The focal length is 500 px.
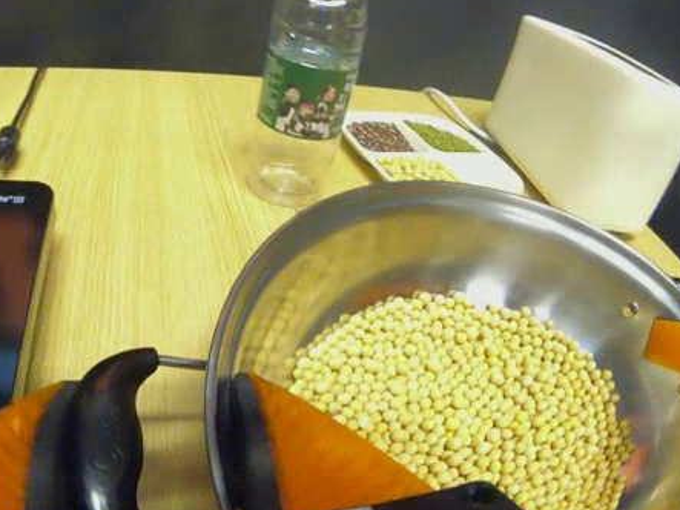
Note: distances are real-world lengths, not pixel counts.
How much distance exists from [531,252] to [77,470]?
0.873 feet

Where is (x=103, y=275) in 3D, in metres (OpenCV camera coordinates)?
(-0.131, 0.016, 0.252)

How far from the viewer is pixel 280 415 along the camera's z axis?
0.414 feet

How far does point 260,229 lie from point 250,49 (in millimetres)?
323

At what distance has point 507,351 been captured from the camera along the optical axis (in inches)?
10.38

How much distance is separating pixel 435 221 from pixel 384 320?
65 millimetres

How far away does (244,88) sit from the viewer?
52.3cm

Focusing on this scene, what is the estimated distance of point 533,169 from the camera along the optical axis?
455mm

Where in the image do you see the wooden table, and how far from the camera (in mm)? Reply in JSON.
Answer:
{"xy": [148, 152], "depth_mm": 368}

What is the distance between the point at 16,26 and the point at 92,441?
56.8cm

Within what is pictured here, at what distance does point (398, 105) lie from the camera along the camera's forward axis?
537 mm

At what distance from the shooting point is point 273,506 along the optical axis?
0.087 metres

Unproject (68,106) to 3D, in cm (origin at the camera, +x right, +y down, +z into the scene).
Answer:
(-25.6, -16.1, 39.7)

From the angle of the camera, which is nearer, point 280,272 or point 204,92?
point 280,272

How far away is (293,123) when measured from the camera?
0.996 ft

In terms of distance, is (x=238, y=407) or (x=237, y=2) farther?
(x=237, y=2)

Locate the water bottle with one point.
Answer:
(310, 56)

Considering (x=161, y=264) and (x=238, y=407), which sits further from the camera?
(x=161, y=264)

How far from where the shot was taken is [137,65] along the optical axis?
1.657 ft
